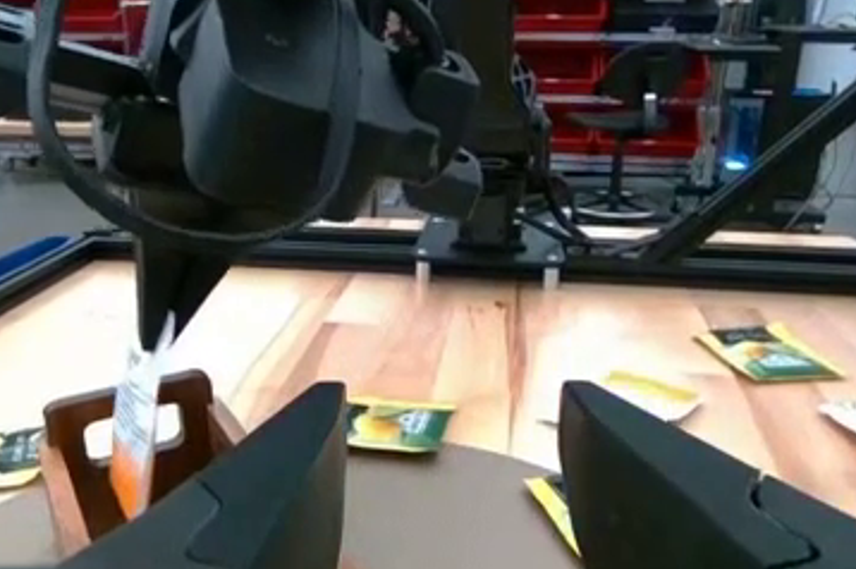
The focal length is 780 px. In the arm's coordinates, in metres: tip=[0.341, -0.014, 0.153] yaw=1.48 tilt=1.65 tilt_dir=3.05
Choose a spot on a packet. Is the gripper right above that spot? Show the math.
Packet: at (135, 424)
Where the gripper would land: below the picture
Gap right in the picture ≈ -0.097 m
Gap up in the picture ≈ 0.154 m
Picture right, in the arm's axes = (cos(yaw), sin(yaw)) = (cos(1.48), sin(1.48)) = (0.091, 0.996)
Picture up, in the arm's axes = (-sin(yaw), cos(yaw)) = (-0.996, 0.091)
Move = gap right · picture right + gap up · picture up = -0.097 · (0.091, 0.996) + 0.154 · (-0.996, 0.091) = (-0.162, -0.083) m
New position = tip + move = (0.341, -0.014) + (-0.162, -0.083) = (0.179, -0.097) m
Length of the move = √((-0.162)² + (-0.083)²) = 0.182 m
Lined up (within 0.02 m)? 0.182 ≥ 0.02, so no
